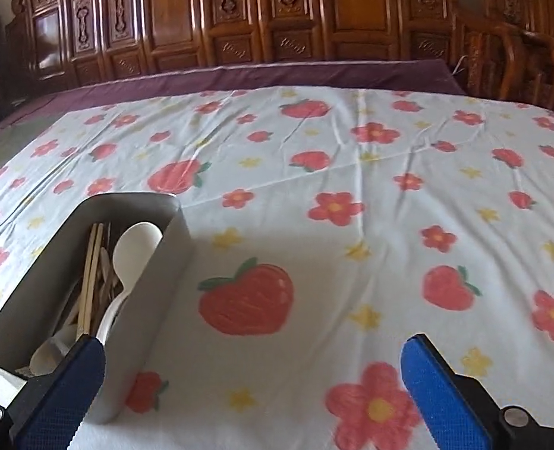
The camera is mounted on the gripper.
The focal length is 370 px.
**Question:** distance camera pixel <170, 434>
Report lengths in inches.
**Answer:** About 8.3 inches.

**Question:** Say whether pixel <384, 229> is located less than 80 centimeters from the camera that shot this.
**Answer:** yes

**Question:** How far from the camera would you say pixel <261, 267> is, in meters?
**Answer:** It's roughly 0.322 meters from the lens.

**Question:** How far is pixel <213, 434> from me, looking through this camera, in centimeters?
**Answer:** Roughly 21.0 centimeters from the viewpoint.

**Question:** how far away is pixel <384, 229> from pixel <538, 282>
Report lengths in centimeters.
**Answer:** I get 16.2 centimeters.

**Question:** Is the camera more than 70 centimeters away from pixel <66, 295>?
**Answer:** no

